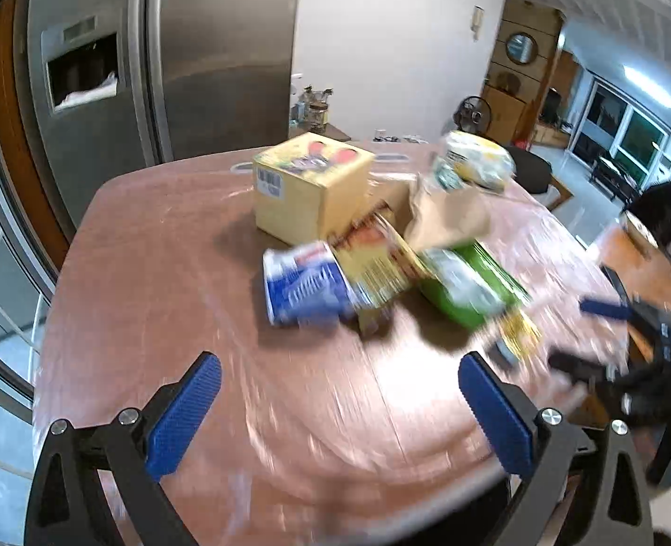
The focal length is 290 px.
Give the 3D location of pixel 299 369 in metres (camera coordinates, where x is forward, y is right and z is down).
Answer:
(0.184, -0.024, 0.064)

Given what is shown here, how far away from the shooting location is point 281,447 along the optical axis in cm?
14.7

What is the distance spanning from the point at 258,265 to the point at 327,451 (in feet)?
0.52

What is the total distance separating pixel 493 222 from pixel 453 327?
0.20 m

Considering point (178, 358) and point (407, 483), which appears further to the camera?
point (178, 358)

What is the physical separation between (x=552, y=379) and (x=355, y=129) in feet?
6.62

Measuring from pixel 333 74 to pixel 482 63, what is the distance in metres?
1.51

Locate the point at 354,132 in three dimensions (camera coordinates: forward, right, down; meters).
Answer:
(1.888, 0.132, -1.003)

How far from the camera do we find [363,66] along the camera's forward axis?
1.54m

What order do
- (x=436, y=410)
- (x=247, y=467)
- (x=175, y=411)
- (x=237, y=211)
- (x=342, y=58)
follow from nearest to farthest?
1. (x=175, y=411)
2. (x=247, y=467)
3. (x=436, y=410)
4. (x=237, y=211)
5. (x=342, y=58)

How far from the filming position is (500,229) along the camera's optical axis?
330mm

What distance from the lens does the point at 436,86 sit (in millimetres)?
1867

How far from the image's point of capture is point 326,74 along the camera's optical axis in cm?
148.4

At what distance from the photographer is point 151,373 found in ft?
0.54

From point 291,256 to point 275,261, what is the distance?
1.3 cm

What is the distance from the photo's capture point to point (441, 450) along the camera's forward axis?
15.3 cm

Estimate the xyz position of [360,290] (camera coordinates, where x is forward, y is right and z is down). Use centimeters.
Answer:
(20.6, 1.8, 1.3)

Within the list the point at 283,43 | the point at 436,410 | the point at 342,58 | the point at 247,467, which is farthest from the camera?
the point at 342,58

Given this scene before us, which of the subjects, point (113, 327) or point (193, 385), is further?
point (113, 327)

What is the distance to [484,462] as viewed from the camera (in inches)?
5.70

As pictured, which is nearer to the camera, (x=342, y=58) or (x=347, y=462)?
(x=347, y=462)

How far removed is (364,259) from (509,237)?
0.745 feet

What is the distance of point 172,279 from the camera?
0.724 feet
